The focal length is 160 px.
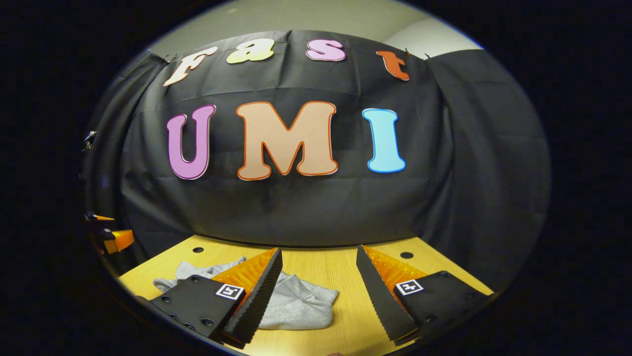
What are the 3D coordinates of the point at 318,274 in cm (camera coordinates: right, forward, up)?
(0.5, 44.4, -34.5)

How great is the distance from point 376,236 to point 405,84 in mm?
902

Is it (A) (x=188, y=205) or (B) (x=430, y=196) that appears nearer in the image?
(A) (x=188, y=205)

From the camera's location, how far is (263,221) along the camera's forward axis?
0.570 metres

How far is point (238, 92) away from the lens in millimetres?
494

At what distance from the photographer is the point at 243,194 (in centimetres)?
54.5

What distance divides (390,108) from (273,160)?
1.918ft

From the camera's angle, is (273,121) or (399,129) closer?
(273,121)

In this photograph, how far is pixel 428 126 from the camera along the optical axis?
609 millimetres

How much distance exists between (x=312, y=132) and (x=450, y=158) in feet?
2.404

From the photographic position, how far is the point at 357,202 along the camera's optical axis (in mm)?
592

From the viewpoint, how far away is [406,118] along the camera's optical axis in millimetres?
610

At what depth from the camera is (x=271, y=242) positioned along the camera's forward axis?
0.587 metres

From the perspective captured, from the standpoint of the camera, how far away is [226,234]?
1.857 ft

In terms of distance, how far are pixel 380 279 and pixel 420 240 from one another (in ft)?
2.393

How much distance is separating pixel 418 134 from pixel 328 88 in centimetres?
47.9

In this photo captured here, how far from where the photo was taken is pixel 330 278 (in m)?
0.420

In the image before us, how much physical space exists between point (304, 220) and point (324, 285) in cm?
28.0

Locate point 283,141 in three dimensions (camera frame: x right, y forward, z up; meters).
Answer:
(-0.119, 0.544, 0.168)

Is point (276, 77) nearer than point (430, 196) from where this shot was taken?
Yes

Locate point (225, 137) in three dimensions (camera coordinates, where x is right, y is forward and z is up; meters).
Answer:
(-0.339, 0.500, 0.191)
